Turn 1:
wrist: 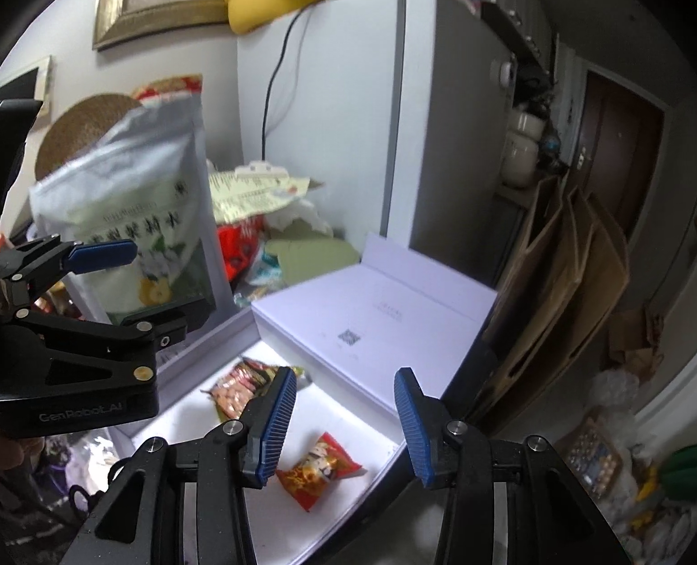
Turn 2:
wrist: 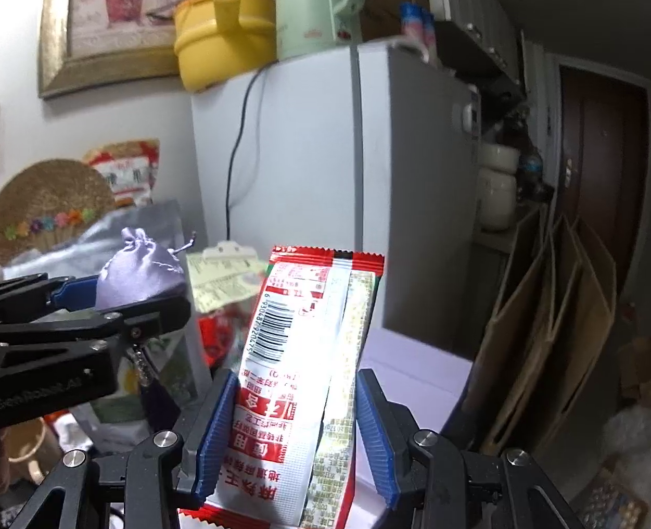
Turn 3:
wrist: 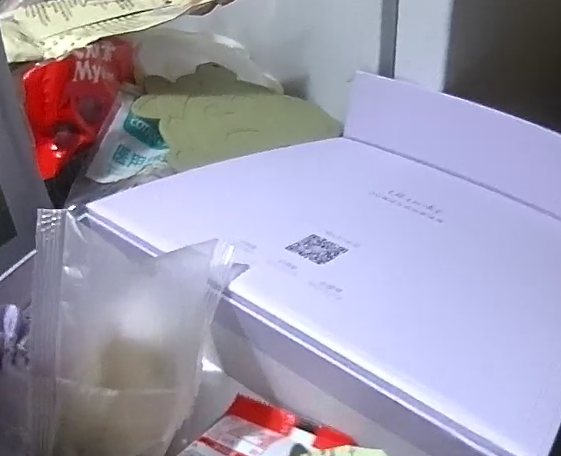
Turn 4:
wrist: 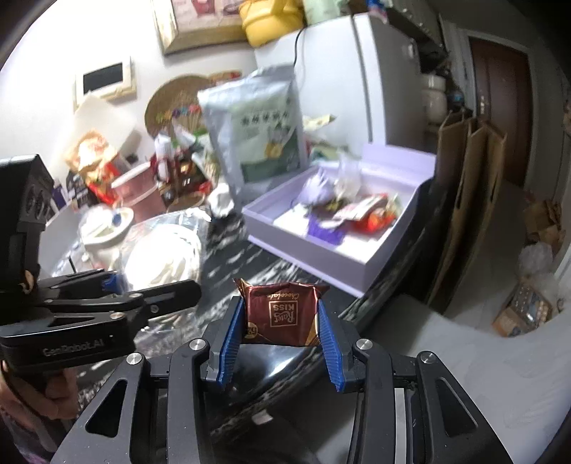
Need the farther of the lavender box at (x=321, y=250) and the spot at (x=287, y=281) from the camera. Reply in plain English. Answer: Comparing the spot at (x=287, y=281) and the lavender box at (x=321, y=250), the more distant object is the spot at (x=287, y=281).
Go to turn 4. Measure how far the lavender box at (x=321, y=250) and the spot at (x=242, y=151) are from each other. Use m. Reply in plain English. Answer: As the crow flies, the lavender box at (x=321, y=250) to the spot at (x=242, y=151) is 0.251 metres.
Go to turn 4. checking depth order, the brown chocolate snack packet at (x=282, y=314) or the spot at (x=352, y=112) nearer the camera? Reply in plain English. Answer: Of the brown chocolate snack packet at (x=282, y=314) and the spot at (x=352, y=112), the one in front from the camera's view is the brown chocolate snack packet at (x=282, y=314).
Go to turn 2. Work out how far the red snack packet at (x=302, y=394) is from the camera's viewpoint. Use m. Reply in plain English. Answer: Along the camera's viewing axis, the red snack packet at (x=302, y=394) is 0.110 metres out.
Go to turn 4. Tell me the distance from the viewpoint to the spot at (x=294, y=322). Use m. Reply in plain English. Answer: From where the picture was taken, the spot at (x=294, y=322) is about 0.111 metres away.
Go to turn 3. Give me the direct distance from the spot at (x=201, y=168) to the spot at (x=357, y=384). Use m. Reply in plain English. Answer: The direct distance between the spot at (x=201, y=168) and the spot at (x=357, y=384) works out to 0.174 metres.
